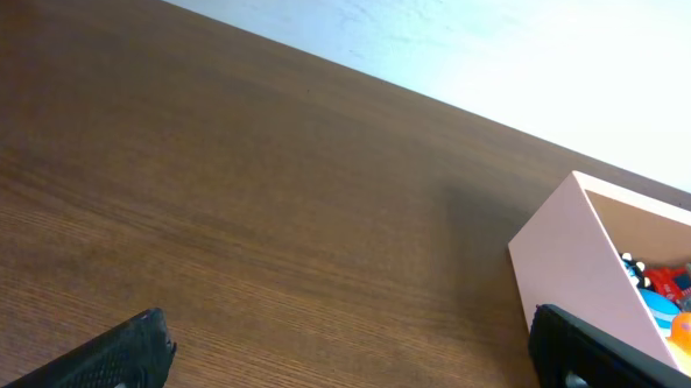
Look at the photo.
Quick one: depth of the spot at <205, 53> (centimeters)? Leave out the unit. 50.7
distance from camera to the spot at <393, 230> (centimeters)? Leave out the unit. 35.7
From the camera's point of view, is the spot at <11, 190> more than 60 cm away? no
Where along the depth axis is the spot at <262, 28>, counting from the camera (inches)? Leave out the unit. 23.6
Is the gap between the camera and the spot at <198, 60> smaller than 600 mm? yes
